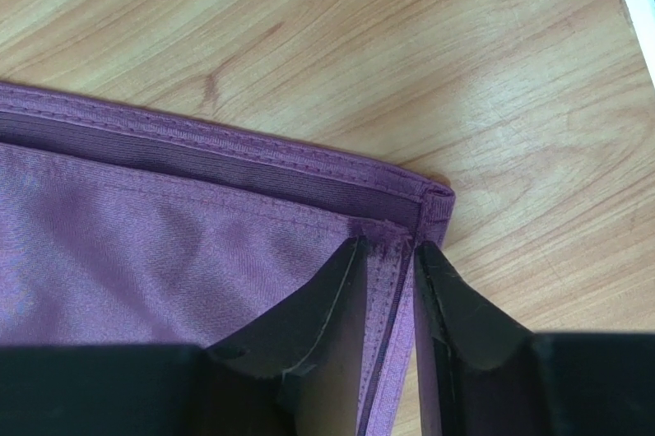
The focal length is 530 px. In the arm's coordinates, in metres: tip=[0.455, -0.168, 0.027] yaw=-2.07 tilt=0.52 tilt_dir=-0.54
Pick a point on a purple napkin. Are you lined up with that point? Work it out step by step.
Purple napkin: at (87, 221)
Where the gripper would land: (387, 243)
Gap right in the image ≈ -0.085 m
Gap up in the image ≈ 0.008 m
Image right, in the arm's axes = (cos(yaw), sin(yaw)) = (cos(-2.07), sin(-2.07)) = (-0.479, -0.878)
Image up, in the arm's axes = (-sin(yaw), cos(yaw)) = (0.878, -0.479)
Move = gap right * image right + gap up * image up = -0.085 * (-0.479, -0.878) + 0.008 * (0.878, -0.479) = (0.048, 0.071) m
Goal = tip + move = (0.455, -0.168) + (0.048, 0.071) = (0.503, -0.097) m
Distance to move = sqrt(0.048^2 + 0.071^2) = 0.086 m
Lined up (within 0.02 m)? 0.086 >= 0.02, so no
